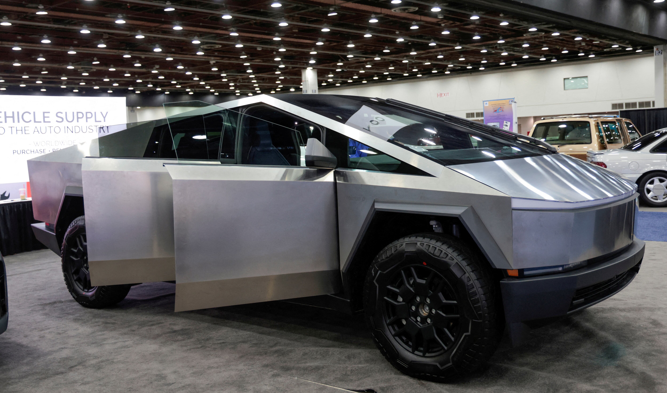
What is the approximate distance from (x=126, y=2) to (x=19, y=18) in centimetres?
346

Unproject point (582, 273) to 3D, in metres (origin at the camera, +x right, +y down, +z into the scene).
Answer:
(1.09, 0.34, 2.35)

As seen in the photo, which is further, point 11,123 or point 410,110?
point 11,123

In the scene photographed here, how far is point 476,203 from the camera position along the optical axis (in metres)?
2.35

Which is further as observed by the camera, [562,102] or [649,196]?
[562,102]

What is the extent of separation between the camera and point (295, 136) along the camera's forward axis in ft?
9.80

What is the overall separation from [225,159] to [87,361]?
140 centimetres

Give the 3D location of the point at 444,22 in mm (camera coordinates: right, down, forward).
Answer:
(3128, -4916, 15172)

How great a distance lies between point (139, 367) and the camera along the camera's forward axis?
2.95m

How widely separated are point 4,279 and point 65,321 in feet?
2.68

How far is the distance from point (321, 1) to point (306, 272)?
35.2ft

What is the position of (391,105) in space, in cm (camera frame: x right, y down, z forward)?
(37, -57, 340)

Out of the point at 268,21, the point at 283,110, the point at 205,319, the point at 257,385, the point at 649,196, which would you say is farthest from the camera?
the point at 268,21

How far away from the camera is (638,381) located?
2.50 meters

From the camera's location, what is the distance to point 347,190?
109 inches

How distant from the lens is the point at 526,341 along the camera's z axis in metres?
2.48

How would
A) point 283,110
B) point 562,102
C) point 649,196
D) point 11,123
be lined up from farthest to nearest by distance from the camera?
1. point 562,102
2. point 649,196
3. point 11,123
4. point 283,110

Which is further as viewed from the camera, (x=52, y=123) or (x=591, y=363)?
(x=52, y=123)

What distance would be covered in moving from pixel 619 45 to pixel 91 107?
19.0 metres

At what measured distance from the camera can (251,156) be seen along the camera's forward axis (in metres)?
3.07

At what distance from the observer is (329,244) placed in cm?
287

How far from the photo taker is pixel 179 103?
10.7 feet

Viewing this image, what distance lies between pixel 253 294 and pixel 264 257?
0.72 feet
